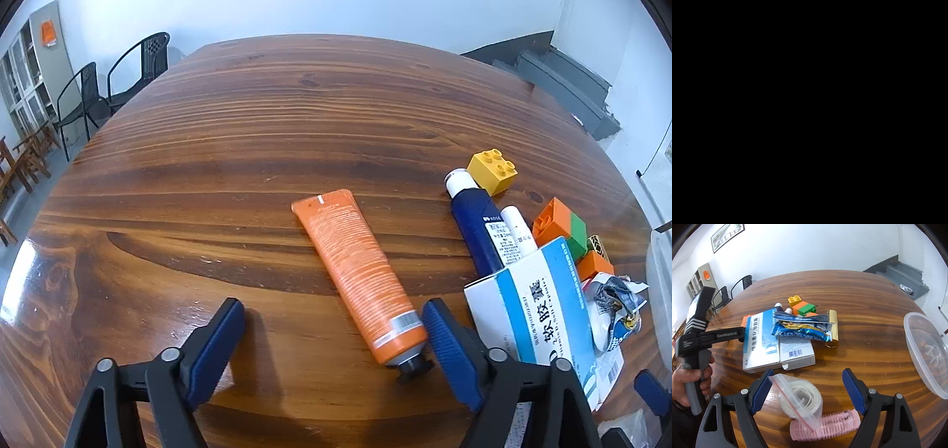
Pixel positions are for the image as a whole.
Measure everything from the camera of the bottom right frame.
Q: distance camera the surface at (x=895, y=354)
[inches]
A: It's about 5.5 in away.
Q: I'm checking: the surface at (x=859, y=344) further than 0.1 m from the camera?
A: yes
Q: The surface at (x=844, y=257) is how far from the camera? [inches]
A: I'd say 49.7 in.
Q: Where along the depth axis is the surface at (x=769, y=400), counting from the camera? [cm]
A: I'd estimate 12.2 cm.
